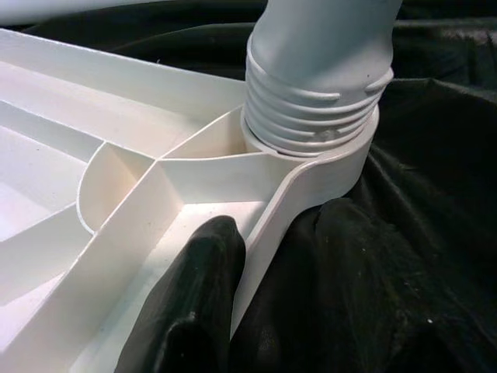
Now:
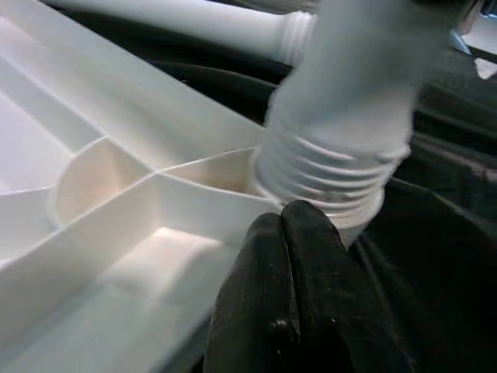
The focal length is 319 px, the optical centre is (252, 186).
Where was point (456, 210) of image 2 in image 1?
[464, 90]
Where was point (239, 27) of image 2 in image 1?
out of view
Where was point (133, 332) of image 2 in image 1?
hidden
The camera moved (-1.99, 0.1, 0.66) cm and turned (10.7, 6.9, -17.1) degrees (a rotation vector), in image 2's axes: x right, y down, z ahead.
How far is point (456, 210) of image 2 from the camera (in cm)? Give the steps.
In image 1: (464, 90)
Lens distortion: small
Without the rotation = (464, 90) rotated by (-10.7, -6.9, 17.1) degrees = (418, 210)
Parallax in x = 418 - 456 = -38 px
Pixels from centre = 418 - 252 = 166 px
Depth = (focal length * move right - pixels from centre * move ahead) / parallax = (319 * (-1.99) - 166 * 0.66) / (-38) = (-634.81 - 109.56) / (-38) = -744.37 / (-38) = 19.6 cm
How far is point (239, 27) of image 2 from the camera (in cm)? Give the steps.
In image 1: out of view, so can't triangulate
Estimated depth: about 26.5 cm
